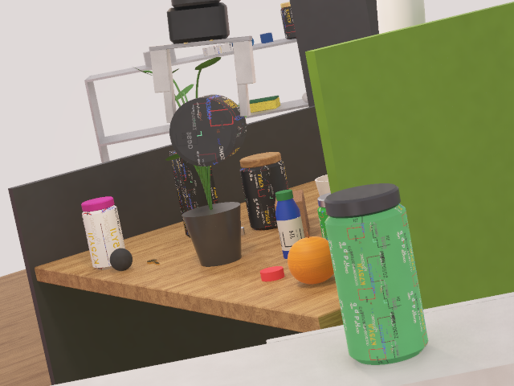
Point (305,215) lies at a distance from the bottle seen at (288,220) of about 0.5 feet.
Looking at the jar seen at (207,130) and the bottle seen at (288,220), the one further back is the bottle.
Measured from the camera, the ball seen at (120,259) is 8.2 feet away.
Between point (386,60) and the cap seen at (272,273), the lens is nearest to point (386,60).
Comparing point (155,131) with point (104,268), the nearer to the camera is point (104,268).
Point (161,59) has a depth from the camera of 5.7 feet.
